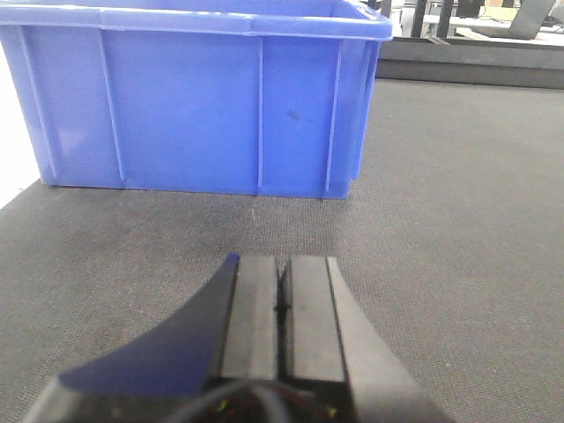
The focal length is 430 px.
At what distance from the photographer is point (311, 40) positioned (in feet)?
1.182

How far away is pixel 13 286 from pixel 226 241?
15.7 cm

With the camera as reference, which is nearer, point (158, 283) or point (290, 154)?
point (158, 283)

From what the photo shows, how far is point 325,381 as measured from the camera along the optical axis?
0.075 meters

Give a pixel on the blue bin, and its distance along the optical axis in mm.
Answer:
(195, 106), 391 mm

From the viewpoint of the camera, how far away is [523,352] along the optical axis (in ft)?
0.889

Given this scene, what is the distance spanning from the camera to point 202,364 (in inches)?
2.80

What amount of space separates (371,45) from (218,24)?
128 mm

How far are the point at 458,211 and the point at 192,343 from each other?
1.349 ft

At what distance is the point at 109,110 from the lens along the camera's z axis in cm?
39.5

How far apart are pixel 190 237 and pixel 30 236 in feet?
0.430

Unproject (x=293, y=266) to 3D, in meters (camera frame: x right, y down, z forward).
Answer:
(0.005, 0.019, 0.112)

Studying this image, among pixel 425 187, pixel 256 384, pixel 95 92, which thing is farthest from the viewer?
pixel 425 187

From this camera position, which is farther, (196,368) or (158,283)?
(158,283)

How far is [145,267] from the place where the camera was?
1.084 ft

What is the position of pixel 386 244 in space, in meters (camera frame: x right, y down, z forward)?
(0.099, 0.045, 0.375)

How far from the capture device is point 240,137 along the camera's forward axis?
406 millimetres

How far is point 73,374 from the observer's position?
0.064 m
